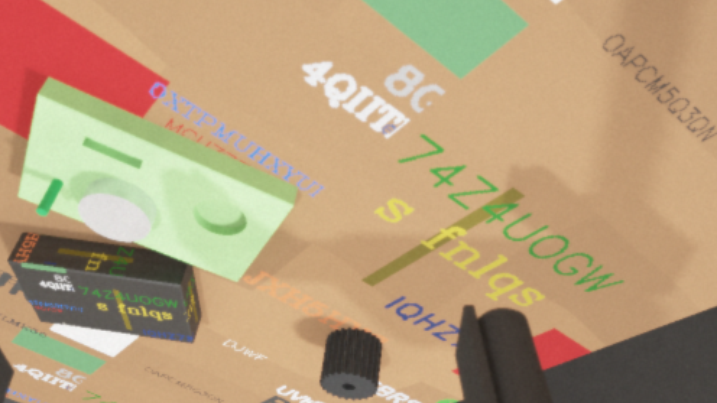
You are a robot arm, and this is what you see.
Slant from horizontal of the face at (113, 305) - 0°
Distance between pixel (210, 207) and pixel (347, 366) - 4 inches
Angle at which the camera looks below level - 42°
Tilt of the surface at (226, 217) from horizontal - 0°
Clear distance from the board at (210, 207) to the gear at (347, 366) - 2 inches
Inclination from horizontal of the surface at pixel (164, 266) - 90°
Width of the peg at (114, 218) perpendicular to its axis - 1 inch
